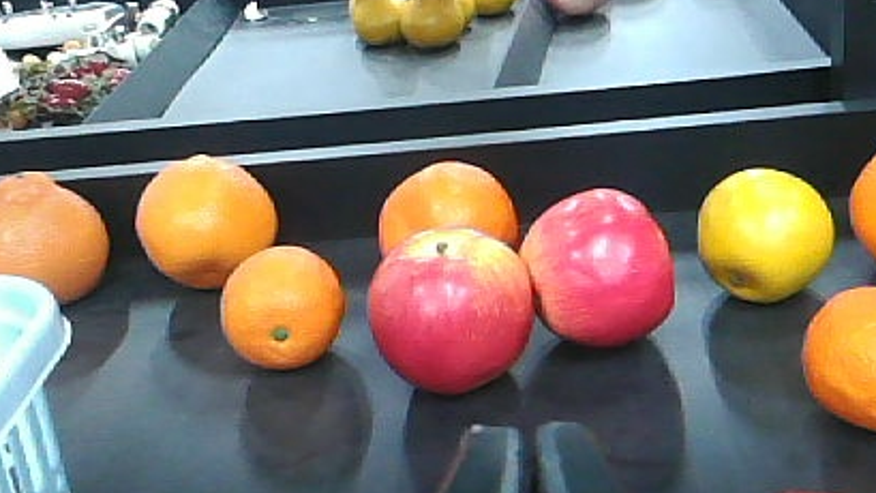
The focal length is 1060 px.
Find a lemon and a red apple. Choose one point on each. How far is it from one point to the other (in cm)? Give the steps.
Lemon: at (765, 226), depth ≈ 63.2 cm
Red apple: at (450, 301), depth ≈ 57.4 cm
Difference in the image plane ≈ 18.7 cm
Depth difference = 63.2 − 57.4 = 5.8 cm
Straight-line distance = √(difference in the image plane² + depth difference²) = √(18.7² + 5.8²) = 19.6 cm
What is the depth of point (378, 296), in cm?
59.8
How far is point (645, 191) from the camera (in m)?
0.803
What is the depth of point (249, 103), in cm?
114.8
